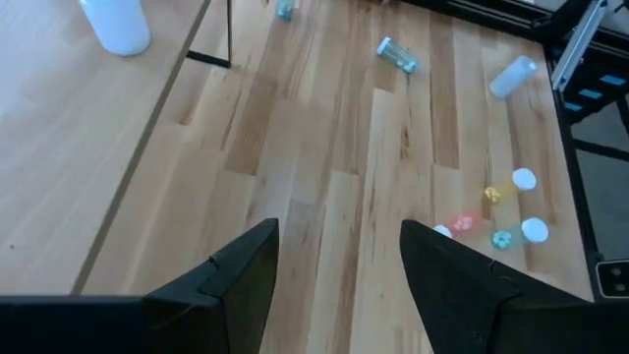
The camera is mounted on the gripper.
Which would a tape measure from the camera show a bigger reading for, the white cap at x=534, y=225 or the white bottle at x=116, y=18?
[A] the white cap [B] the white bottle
[A]
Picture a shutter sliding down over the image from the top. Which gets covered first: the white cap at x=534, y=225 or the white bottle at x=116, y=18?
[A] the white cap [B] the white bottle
[B]
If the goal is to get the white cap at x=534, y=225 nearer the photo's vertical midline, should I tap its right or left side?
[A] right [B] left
[A]
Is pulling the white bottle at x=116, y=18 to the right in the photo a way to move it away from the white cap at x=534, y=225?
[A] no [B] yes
[A]
